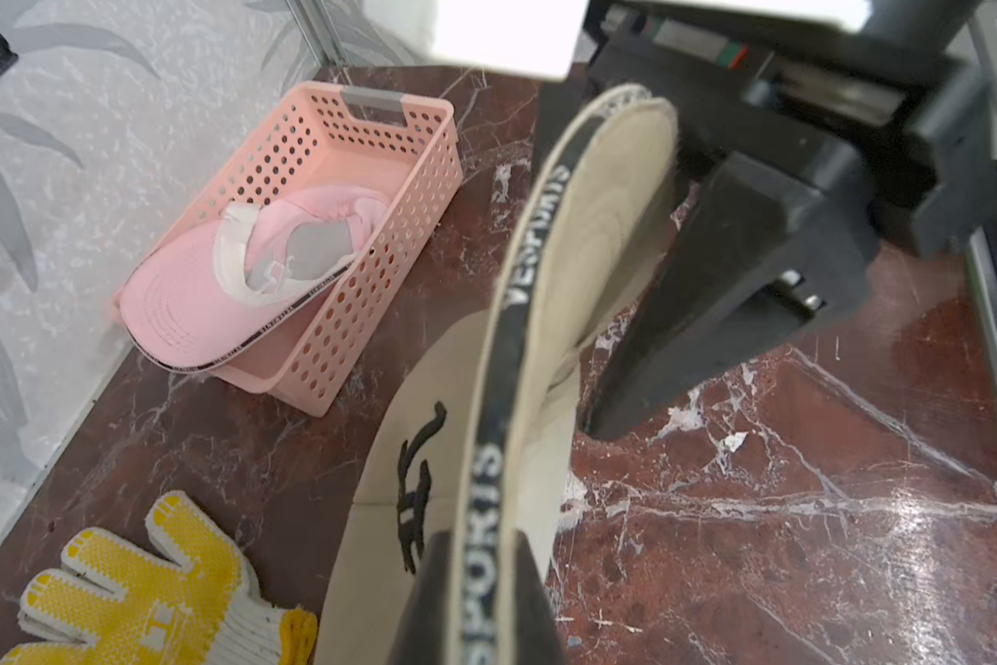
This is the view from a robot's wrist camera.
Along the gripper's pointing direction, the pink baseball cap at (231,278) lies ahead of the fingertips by 34.1 centimeters.
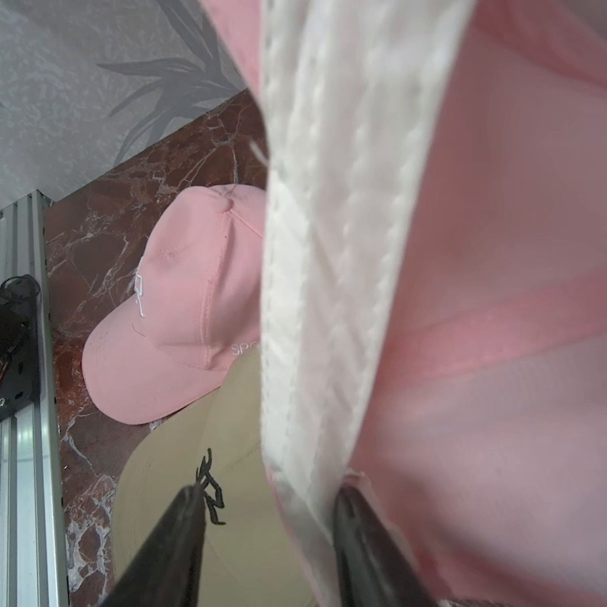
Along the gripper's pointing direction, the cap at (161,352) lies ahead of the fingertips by 20.4 centimeters.
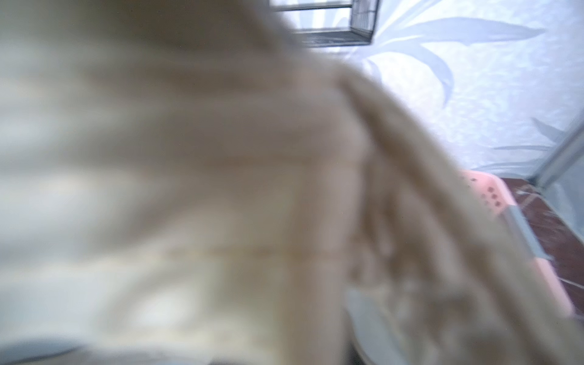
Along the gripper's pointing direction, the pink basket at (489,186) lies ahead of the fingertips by 23.7 centimeters.
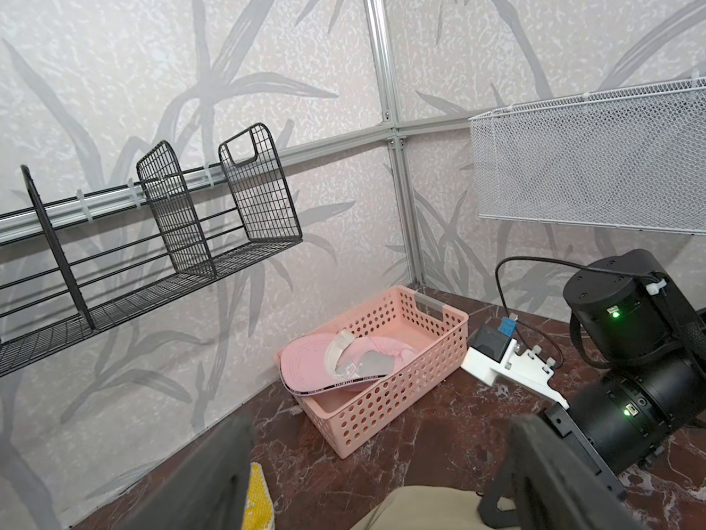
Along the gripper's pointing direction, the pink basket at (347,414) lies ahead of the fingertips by 27.3 centimeters.
